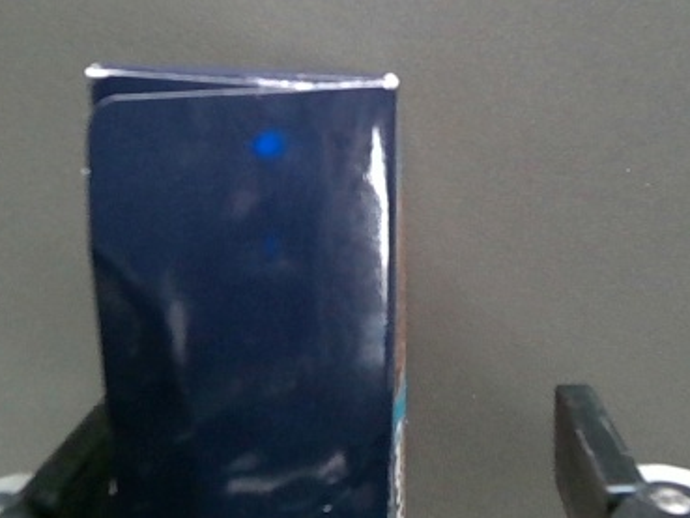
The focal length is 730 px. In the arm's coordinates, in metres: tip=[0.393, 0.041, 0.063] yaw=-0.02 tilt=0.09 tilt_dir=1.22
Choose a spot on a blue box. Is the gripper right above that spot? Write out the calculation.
Blue box: pixel (245, 186)
Where the gripper would land: (344, 389)
Offset right in the picture ~ -0.010 m
Offset up in the picture ~ 0.054 m
Picture right, in the arm's axes = (cos(yaw), sin(yaw)) = (cos(-0.02), sin(-0.02)) = (1.000, -0.020)
Picture up, in the arm's axes = (-sin(yaw), cos(yaw)) = (0.020, 1.000)
Move = offset right * picture right + offset up * picture up = -0.010 * (1.000, -0.020) + 0.054 * (0.020, 1.000) = (-0.009, 0.054) m
Goal = tip + move = (0.393, 0.041) + (-0.009, 0.054) = (0.384, 0.095) m
Distance to move = sqrt((-0.009)**2 + 0.054**2) = 0.055 m
Lined up (within 0.02 m)? 0.055 >= 0.02, so no
